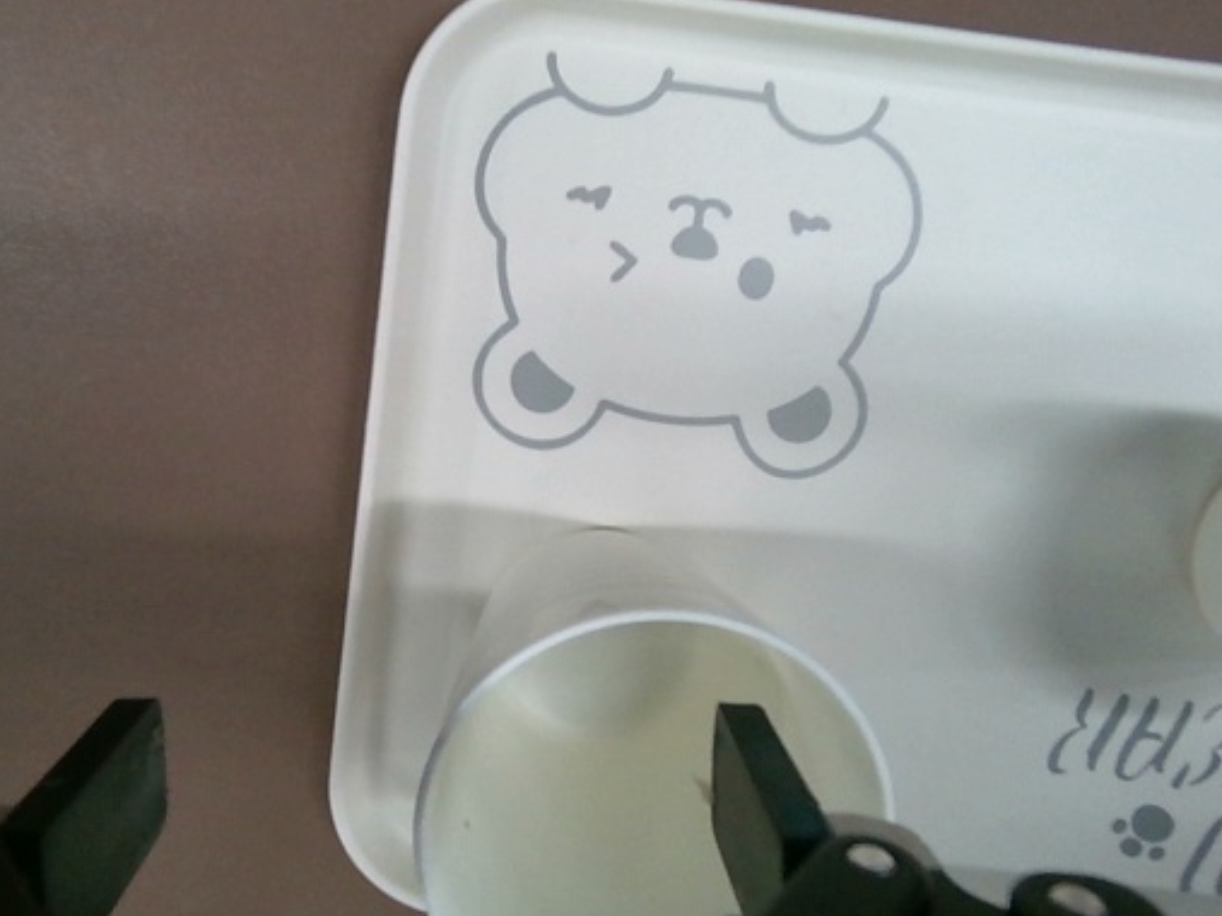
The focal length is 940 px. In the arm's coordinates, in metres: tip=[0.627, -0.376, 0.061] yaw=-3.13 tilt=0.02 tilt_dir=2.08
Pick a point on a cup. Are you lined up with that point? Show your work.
Cup: pixel (567, 854)
Spot straight below the gripper: (438, 754)
Offset right in the picture ≈ 0.025 m
Offset up in the picture ≈ -0.031 m
Picture right, in the arm's axes = (cos(yaw), sin(yaw)) = (cos(-3.13), sin(-3.13)) = (-1.000, -0.012)
Picture up, in the arm's axes = (-sin(yaw), cos(yaw)) = (0.012, -1.000)
Move = offset right × picture right + offset up × picture up = 0.025 × (-1.000, -0.012) + (-0.031) × (0.012, -1.000) = (-0.025, 0.031) m
Goal = tip + move = (0.627, -0.376) + (-0.025, 0.031) = (0.602, -0.345) m
Length of the move = √((-0.025)² + 0.031²) = 0.040 m
Lined up (within 0.02 m)? 0.040 ≥ 0.02, so no
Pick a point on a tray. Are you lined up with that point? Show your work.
Tray: pixel (866, 312)
Spot straight below the gripper: (438, 754)
Offset right in the picture ≈ 0.100 m
Offset up in the picture ≈ 0.074 m
Picture right, in the arm's axes = (cos(yaw), sin(yaw)) = (cos(-3.13), sin(-3.13)) = (-1.000, -0.012)
Picture up, in the arm's axes = (-sin(yaw), cos(yaw)) = (0.012, -1.000)
Move = offset right × picture right + offset up × picture up = 0.100 × (-1.000, -0.012) + 0.074 × (0.012, -1.000) = (-0.099, -0.075) m
Goal = tip + move = (0.627, -0.376) + (-0.099, -0.075) = (0.528, -0.451) m
Length of the move = √((-0.099)² + (-0.075)²) = 0.124 m
Lined up (within 0.02 m)? 0.124 ≥ 0.02, so no
